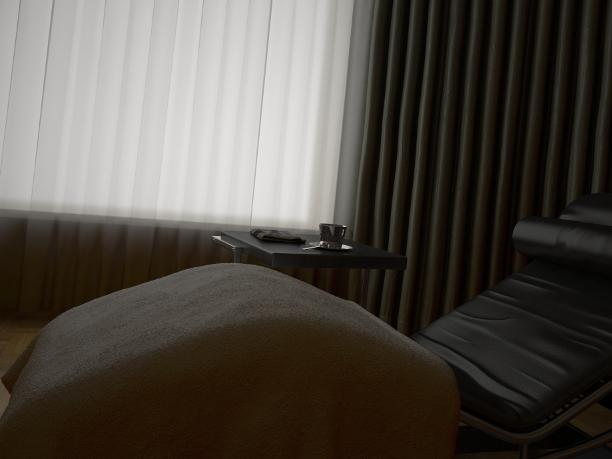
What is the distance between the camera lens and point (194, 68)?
2.75 metres

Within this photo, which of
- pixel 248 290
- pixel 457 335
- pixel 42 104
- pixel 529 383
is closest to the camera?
pixel 248 290

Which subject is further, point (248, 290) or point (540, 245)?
point (540, 245)

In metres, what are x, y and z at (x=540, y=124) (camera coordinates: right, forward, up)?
(1.04, 2.59, 0.47)

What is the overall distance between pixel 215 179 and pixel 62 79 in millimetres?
820

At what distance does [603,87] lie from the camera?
2444 mm

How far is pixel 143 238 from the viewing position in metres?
2.75

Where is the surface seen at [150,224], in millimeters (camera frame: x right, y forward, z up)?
(-727, 2749, 23)

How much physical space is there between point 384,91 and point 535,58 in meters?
0.73

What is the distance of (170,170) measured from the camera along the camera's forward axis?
2.76 metres

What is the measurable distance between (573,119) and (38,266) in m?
2.44

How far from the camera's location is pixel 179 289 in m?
1.37

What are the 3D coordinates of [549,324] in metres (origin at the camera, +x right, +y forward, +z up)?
(0.62, 1.54, -0.24)

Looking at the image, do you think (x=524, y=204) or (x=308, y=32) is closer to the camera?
(x=524, y=204)

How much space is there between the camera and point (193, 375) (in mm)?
1013

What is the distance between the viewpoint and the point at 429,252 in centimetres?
278

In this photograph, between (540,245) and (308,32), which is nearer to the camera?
(540,245)

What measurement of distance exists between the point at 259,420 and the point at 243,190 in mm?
1915

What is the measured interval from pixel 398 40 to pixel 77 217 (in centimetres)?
173

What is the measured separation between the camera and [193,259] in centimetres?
286

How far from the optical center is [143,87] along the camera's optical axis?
2688 millimetres

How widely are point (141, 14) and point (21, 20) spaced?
51 cm

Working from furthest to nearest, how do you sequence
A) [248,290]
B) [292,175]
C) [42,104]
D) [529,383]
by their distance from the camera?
[292,175] → [42,104] → [529,383] → [248,290]
